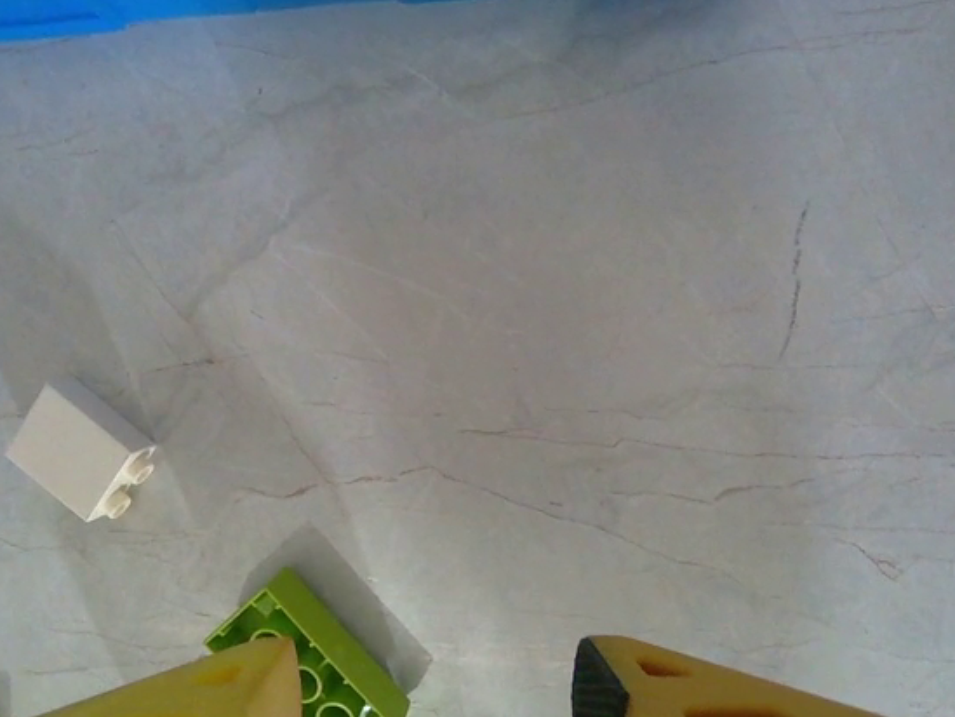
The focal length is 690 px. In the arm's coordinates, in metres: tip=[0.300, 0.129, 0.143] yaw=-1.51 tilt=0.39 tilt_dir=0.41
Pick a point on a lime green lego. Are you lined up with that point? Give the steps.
Lime green lego: at (355, 709)
Going straight down, the gripper lands at: (491, 484)
Error right in the image ~ -0.043 m
Error up in the image ~ -0.070 m
Image right, in the arm's axes = (cos(yaw), sin(yaw)) = (cos(-1.51), sin(-1.51)) = (0.061, -0.998)
Image up, in the arm's axes = (-sin(yaw), cos(yaw)) = (0.998, 0.061)
Move = error right * image right + error up * image up = -0.043 * (0.061, -0.998) + (-0.070) * (0.998, 0.061) = (-0.072, 0.039) m
Goal = tip + move = (0.300, 0.129) + (-0.072, 0.039) = (0.228, 0.168) m
Length of the move = sqrt((-0.072)**2 + 0.039**2) = 0.082 m
Lined up (within 0.02 m)? 0.082 >= 0.02, so no
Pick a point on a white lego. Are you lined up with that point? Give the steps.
White lego: at (77, 448)
Going straight down, the gripper lands at: (491, 484)
Error right in the image ~ -0.137 m
Error up in the image ~ 0.013 m
Image right, in the arm's axes = (cos(yaw), sin(yaw)) = (cos(-1.51), sin(-1.51)) = (0.061, -0.998)
Image up, in the arm's axes = (-sin(yaw), cos(yaw)) = (0.998, 0.061)
Move = error right * image right + error up * image up = -0.137 * (0.061, -0.998) + 0.013 * (0.998, 0.061) = (0.005, 0.138) m
Goal = tip + move = (0.300, 0.129) + (0.005, 0.138) = (0.305, 0.267) m
Length of the move = sqrt(0.005**2 + 0.138**2) = 0.138 m
Lined up (within 0.02 m)? 0.138 >= 0.02, so no
